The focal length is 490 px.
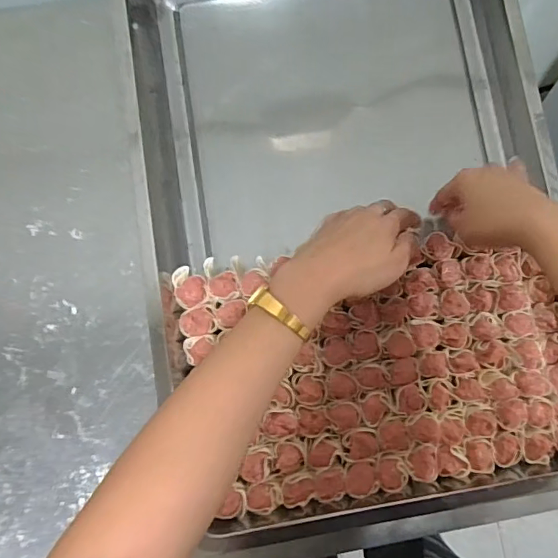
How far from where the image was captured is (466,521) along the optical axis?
1.409 feet

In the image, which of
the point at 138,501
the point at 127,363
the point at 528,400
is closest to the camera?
the point at 138,501

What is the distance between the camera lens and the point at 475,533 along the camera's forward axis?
1179mm

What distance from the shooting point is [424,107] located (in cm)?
52.4

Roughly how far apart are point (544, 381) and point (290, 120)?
0.371 metres

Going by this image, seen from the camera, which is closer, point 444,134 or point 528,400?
point 528,400

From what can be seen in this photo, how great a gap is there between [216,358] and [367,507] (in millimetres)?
221

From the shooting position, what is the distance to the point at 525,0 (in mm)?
667

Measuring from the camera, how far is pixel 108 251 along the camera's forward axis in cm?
52.5

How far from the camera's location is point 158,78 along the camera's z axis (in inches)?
21.60

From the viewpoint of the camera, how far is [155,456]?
282mm

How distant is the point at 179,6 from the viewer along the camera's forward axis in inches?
21.88

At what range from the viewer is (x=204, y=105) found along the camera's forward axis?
54.6cm

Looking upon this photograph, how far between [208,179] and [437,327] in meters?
0.276

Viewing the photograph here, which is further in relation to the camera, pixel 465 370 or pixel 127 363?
pixel 127 363

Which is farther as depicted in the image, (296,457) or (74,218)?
(74,218)

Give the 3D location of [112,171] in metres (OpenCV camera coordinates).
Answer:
(-0.158, -0.104, 0.526)

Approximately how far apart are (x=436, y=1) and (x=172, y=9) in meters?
0.281

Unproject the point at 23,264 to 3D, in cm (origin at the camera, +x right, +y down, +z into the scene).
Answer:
(-24.4, -1.2, 53.7)

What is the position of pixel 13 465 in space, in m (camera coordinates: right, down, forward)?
(-0.240, 0.175, 0.498)

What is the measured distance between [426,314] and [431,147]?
7.52 inches

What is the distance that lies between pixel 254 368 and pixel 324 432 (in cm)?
16.1

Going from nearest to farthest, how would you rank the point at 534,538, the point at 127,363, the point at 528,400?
the point at 528,400 < the point at 127,363 < the point at 534,538
